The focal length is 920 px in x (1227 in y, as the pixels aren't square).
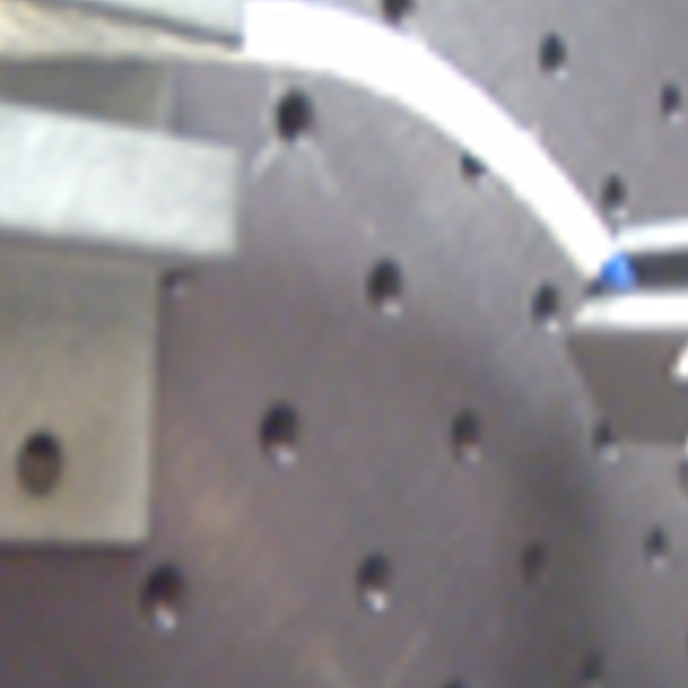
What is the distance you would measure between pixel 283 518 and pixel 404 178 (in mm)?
44

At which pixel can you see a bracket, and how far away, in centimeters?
(74, 213), 8.8 centimeters

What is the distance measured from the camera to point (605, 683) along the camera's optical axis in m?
0.17

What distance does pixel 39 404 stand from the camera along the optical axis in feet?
0.36

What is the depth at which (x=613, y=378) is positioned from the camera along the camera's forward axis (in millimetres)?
129

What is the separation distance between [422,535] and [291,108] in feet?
0.18

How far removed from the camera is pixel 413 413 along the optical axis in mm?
145

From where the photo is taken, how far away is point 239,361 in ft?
0.42

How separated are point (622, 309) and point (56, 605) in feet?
0.27

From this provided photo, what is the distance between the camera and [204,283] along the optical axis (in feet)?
0.41

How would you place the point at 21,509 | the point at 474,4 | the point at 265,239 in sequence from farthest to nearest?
the point at 474,4 > the point at 265,239 > the point at 21,509

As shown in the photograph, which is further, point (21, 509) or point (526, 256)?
point (526, 256)

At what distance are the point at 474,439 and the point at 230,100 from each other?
60mm

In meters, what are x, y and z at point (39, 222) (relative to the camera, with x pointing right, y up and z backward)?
(-0.030, 0.009, -0.086)

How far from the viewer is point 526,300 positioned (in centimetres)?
15.7

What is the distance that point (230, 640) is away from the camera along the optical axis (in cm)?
12.8

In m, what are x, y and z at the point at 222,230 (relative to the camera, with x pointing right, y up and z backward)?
(-0.013, 0.009, -0.097)

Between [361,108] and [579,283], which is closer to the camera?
[361,108]
